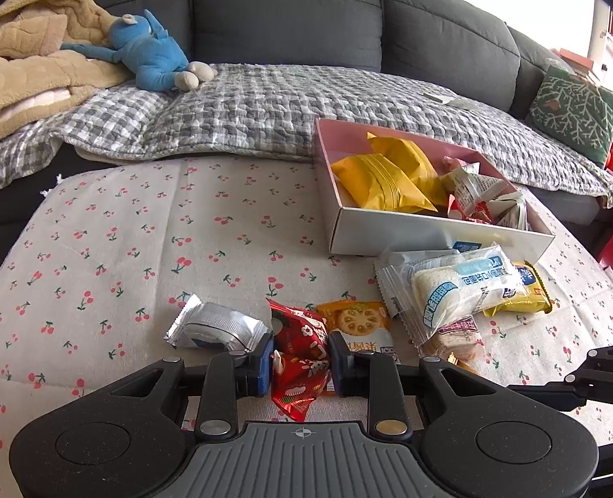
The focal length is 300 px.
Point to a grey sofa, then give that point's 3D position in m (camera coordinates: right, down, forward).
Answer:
[344,41], at (0.110, -0.609, 0.723)

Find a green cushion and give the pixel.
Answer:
[573,110]

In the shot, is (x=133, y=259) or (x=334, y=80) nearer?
(x=133, y=259)

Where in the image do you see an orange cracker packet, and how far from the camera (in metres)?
[360,323], 0.190 metres

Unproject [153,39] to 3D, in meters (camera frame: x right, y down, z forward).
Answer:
(-0.338, -0.479, 0.489)

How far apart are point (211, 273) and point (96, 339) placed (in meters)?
0.104

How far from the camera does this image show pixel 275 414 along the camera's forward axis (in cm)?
14.7

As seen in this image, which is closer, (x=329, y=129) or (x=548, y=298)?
(x=548, y=298)

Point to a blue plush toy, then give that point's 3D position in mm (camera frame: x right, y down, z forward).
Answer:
(150, 59), at (-335, -416, 493)

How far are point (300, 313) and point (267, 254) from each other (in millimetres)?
111

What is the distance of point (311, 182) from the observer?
34.3 centimetres

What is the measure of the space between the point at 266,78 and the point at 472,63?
0.744 m

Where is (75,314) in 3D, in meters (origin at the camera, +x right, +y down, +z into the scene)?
(-0.177, 0.047, 0.176)

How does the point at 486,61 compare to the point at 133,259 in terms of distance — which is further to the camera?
the point at 486,61

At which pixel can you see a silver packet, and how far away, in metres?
[216, 327], 0.170 metres

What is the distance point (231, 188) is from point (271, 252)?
0.111 m

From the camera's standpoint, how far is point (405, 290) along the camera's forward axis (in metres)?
0.174

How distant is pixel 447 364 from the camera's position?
89mm

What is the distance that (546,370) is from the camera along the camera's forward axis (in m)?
0.172

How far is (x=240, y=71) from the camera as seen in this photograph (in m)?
0.618

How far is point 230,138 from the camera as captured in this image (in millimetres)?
355

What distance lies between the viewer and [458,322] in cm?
17.5

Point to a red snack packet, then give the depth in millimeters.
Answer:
[301,363], 134 millimeters
